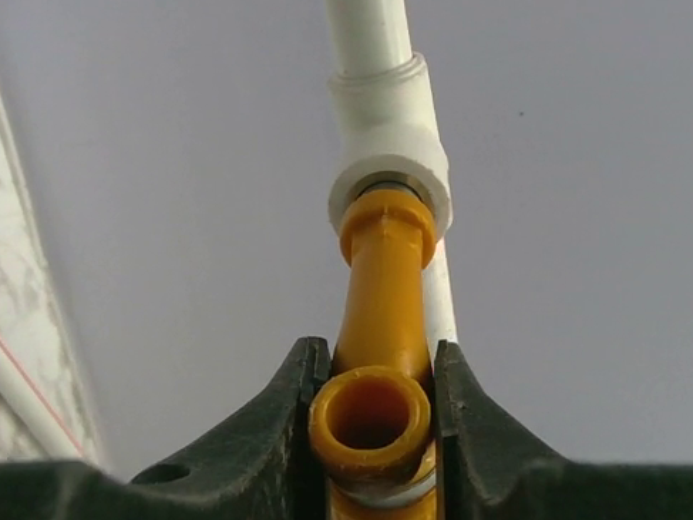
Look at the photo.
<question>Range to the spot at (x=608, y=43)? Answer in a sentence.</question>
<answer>The spot at (x=608, y=43) lies at roughly 542mm from the camera.</answer>
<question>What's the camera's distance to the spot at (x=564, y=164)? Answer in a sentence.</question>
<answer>The range from the camera to the spot at (x=564, y=164) is 572mm.</answer>
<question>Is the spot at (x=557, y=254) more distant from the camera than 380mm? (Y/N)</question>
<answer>Y</answer>
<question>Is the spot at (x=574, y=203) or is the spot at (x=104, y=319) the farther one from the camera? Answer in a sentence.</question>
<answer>Of the spot at (x=574, y=203) and the spot at (x=104, y=319), the camera is farther from the spot at (x=104, y=319).</answer>
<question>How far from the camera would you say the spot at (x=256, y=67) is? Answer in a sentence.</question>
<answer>From the lens, the spot at (x=256, y=67) is about 605mm away.</answer>
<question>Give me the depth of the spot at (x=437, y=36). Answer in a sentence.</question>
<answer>The spot at (x=437, y=36) lies at roughly 568mm from the camera.</answer>
